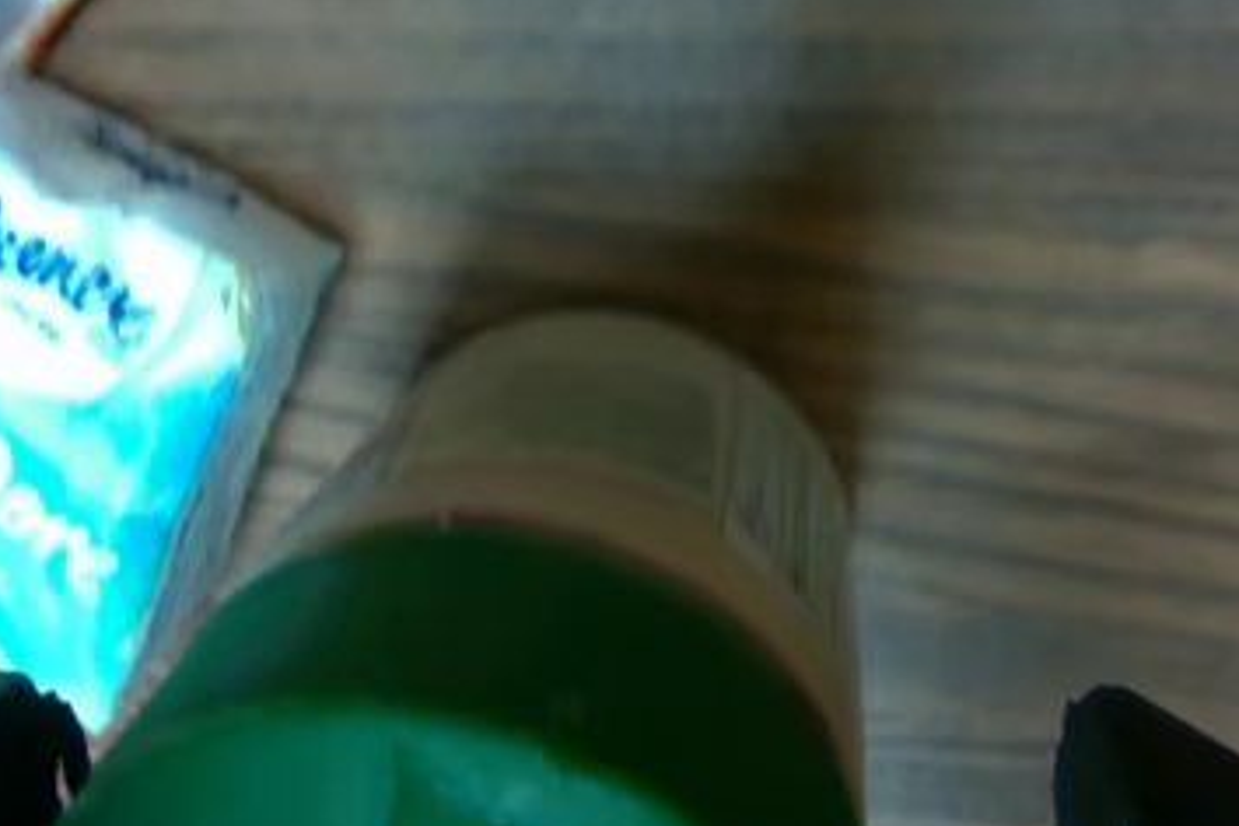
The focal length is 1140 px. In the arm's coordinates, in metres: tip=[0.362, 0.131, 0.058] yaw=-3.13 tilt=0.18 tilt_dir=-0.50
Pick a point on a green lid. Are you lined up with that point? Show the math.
Green lid: at (530, 715)
Going straight down, the gripper lands at: (586, 740)
Gap right in the image ≈ -0.001 m
Gap up in the image ≈ 0.016 m
Image right, in the arm's axes = (cos(yaw), sin(yaw)) = (cos(-3.13), sin(-3.13)) = (-1.000, -0.012)
Image up, in the arm's axes = (-sin(yaw), cos(yaw)) = (0.012, -1.000)
Move = gap right · image right + gap up · image up = -0.001 · (-1.000, -0.012) + 0.016 · (0.012, -1.000) = (0.001, -0.016) m
Goal = tip + move = (0.362, 0.131) + (0.001, -0.016) = (0.363, 0.115) m
Distance to move = √(0.001² + (-0.016)²) = 0.016 m
Lined up (within 0.02 m)? 0.016 < 0.02, so yes
